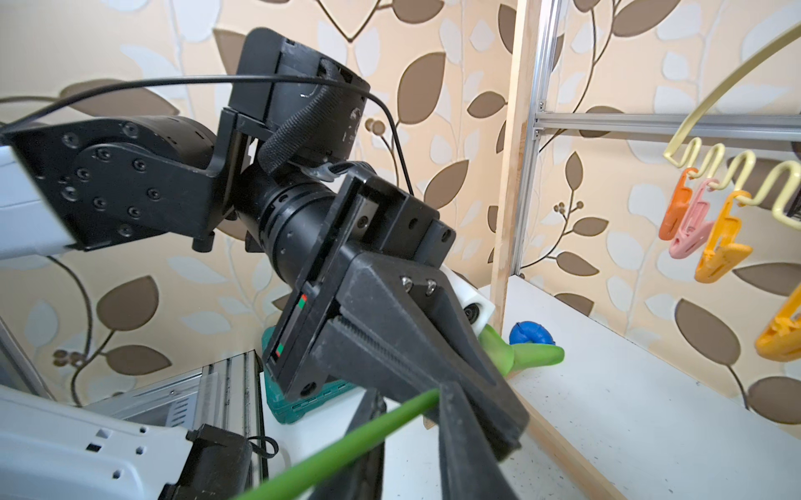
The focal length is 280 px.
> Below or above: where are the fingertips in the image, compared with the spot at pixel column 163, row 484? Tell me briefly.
The fingertips appear above the spot at pixel column 163, row 484 in the image.
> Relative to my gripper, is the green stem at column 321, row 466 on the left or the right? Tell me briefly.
I'd say left.
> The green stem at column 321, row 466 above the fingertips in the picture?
No.
